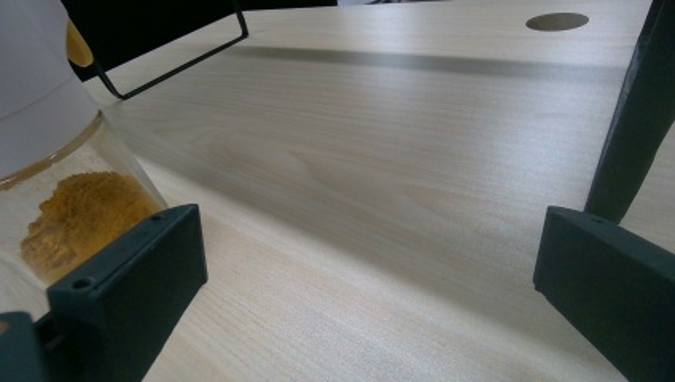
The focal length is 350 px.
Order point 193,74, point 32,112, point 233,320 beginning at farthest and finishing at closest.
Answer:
point 193,74
point 233,320
point 32,112

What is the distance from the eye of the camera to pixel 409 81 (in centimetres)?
31.0

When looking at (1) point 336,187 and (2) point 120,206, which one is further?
(1) point 336,187

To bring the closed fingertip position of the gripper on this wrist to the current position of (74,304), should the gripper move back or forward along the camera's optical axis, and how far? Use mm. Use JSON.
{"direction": "back", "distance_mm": 52}

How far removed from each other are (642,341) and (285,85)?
0.349m

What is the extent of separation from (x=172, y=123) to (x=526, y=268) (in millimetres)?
334

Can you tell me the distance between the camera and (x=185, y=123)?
0.344 meters

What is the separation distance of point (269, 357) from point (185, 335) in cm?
4.5

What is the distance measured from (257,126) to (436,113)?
0.153 metres

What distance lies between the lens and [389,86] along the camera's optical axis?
12.25 inches

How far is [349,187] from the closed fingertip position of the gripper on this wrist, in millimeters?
106

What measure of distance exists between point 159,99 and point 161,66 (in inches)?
5.30

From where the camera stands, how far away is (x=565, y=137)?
0.210 meters

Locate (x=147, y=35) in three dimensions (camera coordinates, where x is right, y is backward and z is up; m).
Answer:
(-0.381, -0.690, 0.312)

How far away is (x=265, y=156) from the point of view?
0.265 metres

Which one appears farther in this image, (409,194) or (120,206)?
(409,194)

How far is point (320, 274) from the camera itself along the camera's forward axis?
0.172 meters

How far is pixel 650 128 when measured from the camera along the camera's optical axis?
114 millimetres

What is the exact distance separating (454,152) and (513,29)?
0.707 ft

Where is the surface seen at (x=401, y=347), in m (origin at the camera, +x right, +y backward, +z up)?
(0.026, -0.137, -0.062)

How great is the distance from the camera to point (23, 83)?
10.8cm

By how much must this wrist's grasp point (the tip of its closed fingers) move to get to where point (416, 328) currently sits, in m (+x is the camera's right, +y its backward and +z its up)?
(0.024, -0.029, -0.050)

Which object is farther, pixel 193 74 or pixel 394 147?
pixel 193 74

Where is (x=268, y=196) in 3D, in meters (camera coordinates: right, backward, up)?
(-0.045, -0.227, -0.004)

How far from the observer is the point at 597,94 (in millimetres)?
239

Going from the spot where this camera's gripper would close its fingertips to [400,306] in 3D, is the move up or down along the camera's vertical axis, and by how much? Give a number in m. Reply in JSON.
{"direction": "down", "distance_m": 0.044}

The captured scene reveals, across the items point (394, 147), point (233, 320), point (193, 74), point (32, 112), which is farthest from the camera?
point (193, 74)
